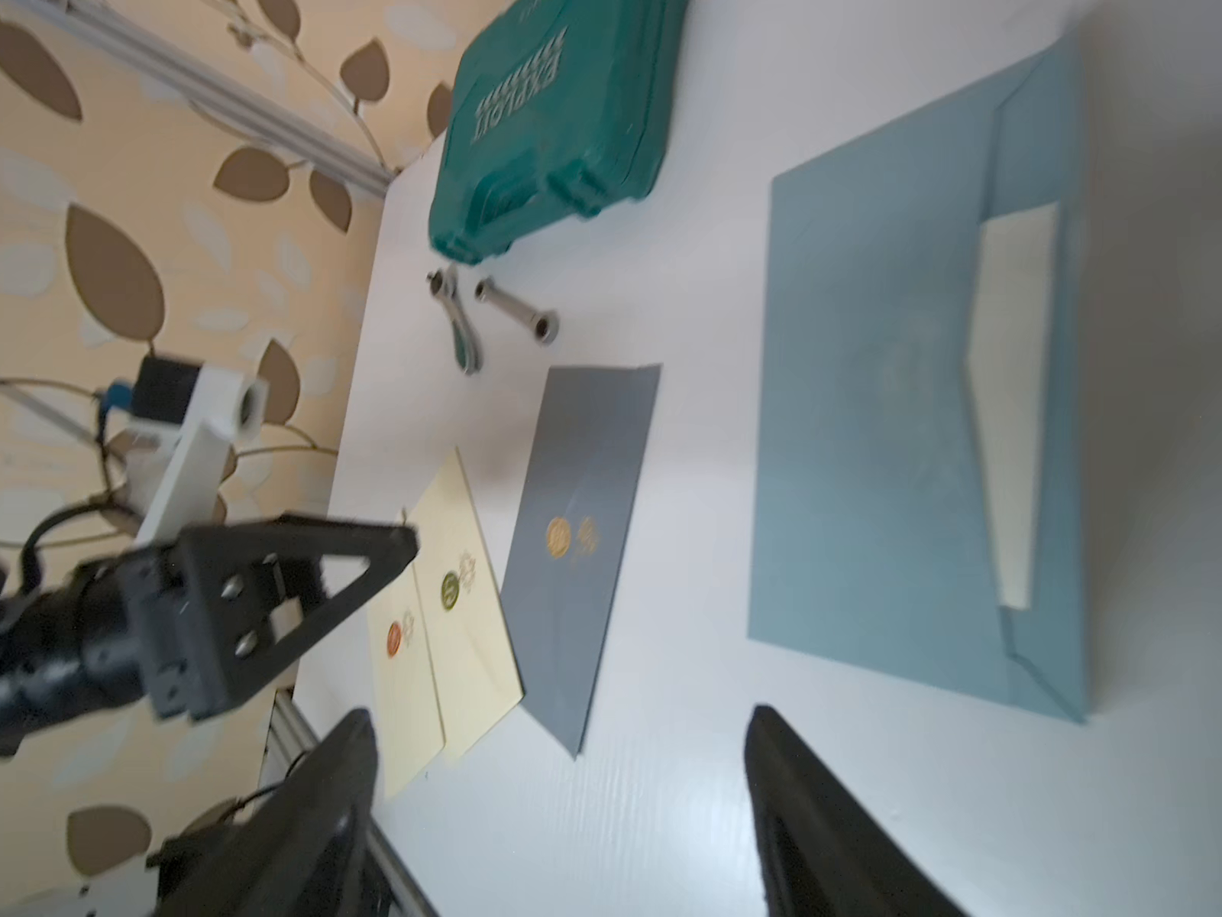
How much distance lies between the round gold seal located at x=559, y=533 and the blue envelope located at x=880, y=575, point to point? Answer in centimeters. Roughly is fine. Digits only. 19
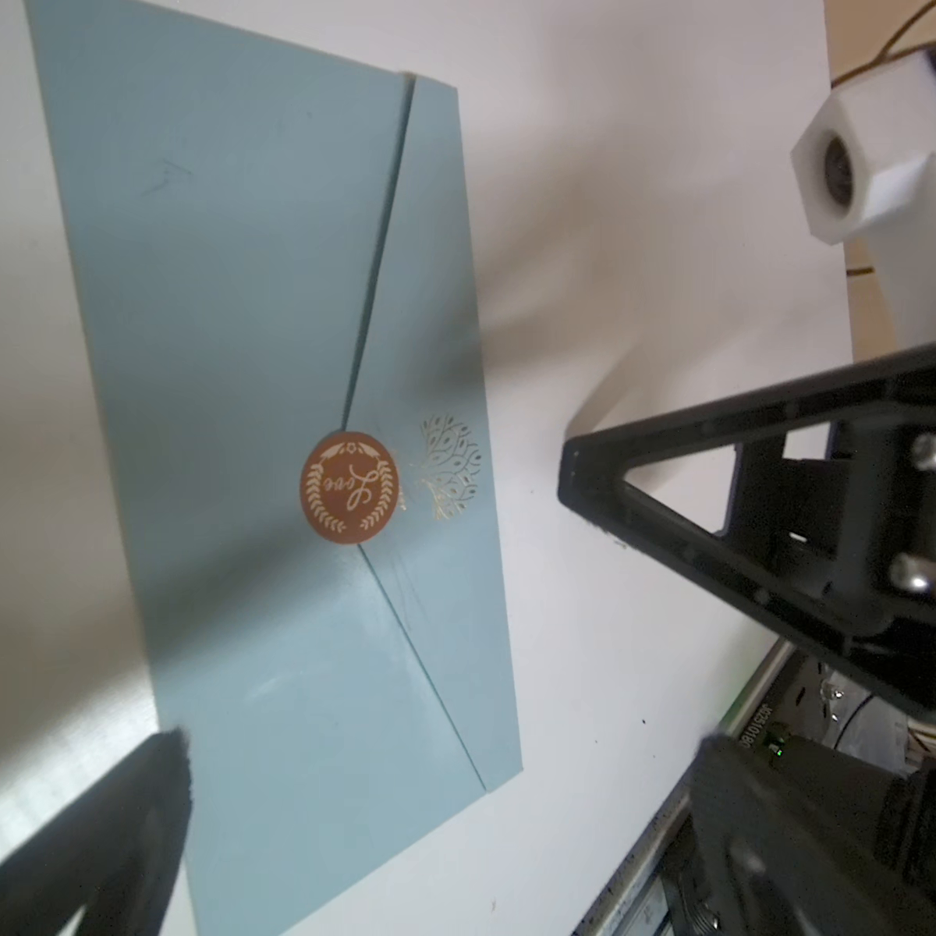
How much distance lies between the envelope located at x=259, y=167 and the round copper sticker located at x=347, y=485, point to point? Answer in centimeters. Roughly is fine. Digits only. 8
